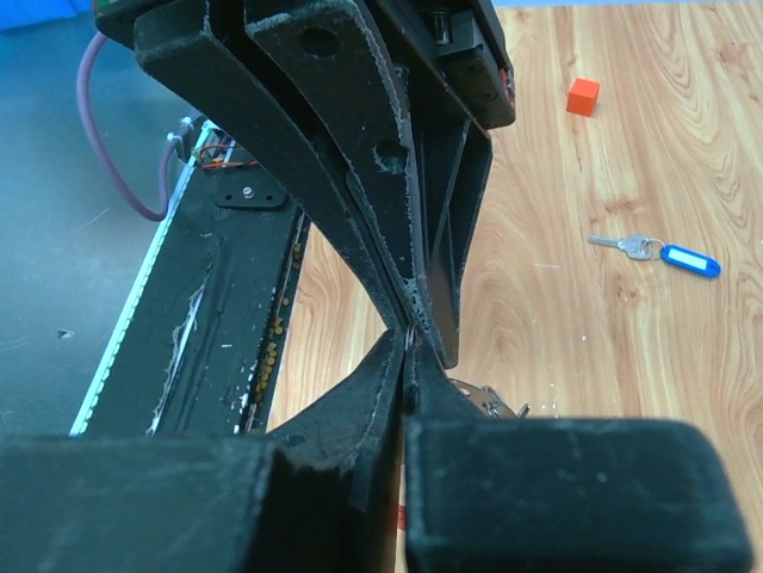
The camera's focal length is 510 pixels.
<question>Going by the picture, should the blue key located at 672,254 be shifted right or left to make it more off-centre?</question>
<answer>right</answer>
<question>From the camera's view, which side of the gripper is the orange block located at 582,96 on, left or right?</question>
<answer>right</answer>
